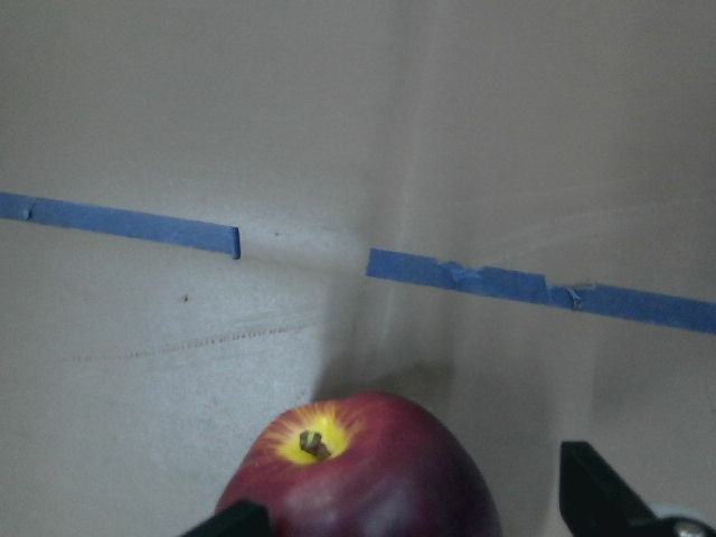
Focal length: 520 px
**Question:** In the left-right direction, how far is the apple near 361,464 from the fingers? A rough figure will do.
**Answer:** 1 cm left.

